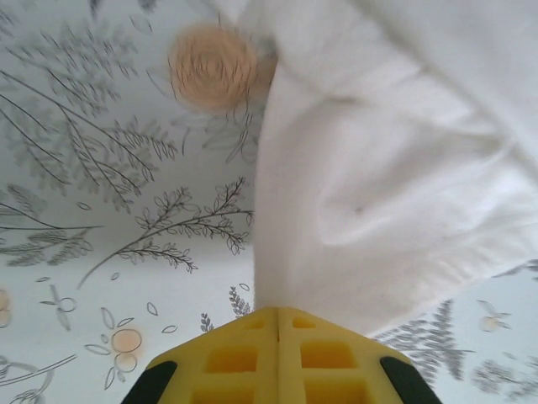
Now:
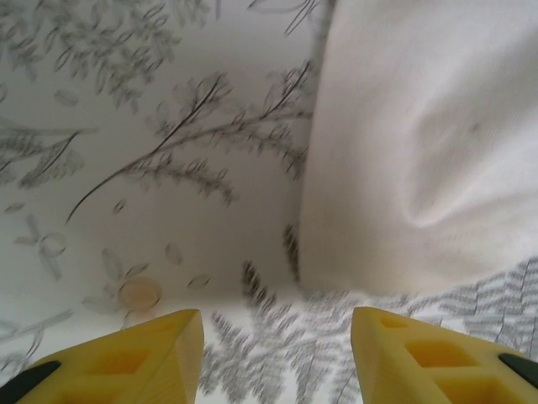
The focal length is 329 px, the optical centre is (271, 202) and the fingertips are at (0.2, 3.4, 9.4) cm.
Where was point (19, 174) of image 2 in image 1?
[48, 256]
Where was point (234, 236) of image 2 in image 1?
[195, 295]
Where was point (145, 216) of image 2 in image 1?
[132, 283]
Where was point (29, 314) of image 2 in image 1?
[45, 357]
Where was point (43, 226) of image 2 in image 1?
[61, 292]
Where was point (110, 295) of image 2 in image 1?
[105, 341]
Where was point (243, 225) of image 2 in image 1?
[201, 287]
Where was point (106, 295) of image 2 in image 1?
[102, 341]
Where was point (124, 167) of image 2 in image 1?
[120, 249]
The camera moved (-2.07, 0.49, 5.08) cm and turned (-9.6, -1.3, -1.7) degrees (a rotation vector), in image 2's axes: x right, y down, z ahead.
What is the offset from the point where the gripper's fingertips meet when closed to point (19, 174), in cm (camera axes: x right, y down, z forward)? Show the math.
Match in image 1: (48, 256)
Lens distortion: small
Without the rotation = (48, 256) rotated by (9.6, 1.3, 1.7) degrees = (61, 194)
Disparity in x = 61 − 19 = 42 px
Pixels from centre = 61 − 271 = -210 px
Depth = (focal length × move right − pixels from centre × move ahead) / disparity = (329 × (-2.07) − (-210) × 5.08) / 42 = (-681.03 − (-1066.8)) / 42 = 385.77 / 42 = 9.2 cm
Right of the camera = (x − centre x) × depth / focal length = (19 − 271) × 9.2 / 329 = -7.0 cm
Down from the camera = (y − centre y) × depth / focal length = (174 − 202) × 9.2 / 329 = -0.8 cm
Offset = (right, down, depth) − fingertips = (-7.0, -0.8, 9.2) − (0.2, 3.4, 9.4) = (-7.2, -4.2, -0.2) cm
Between the fingers? no
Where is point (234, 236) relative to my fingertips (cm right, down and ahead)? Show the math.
Match in image 1: (195, 295)
Lens distortion: small
Without the rotation = (195, 295) rotated by (9.6, 1.3, 1.7) degrees = (203, 235)
Disparity in x = 203 − 234 = -31 px
Pixels from centre = 203 − 271 = -68 px
Depth = (focal length × move right − pixels from centre × move ahead) / disparity = (329 × (-2.07) − (-68) × 5.08) / (-31) = (-681.03 − (-345.44)) / (-31) = -335.59 / (-31) = 10.8 cm
Right of the camera = (x − centre x) × depth / focal length = (234 − 271) × 10.8 / 329 = -1.2 cm
Down from the camera = (y − centre y) × depth / focal length = (236 − 202) × 10.8 / 329 = 1.1 cm
Offset = (right, down, depth) − fingertips = (-1.2, 1.1, 10.8) − (0.2, 3.4, 9.4) = (-1.4, -2.3, 1.4) cm
Between the fingers? no
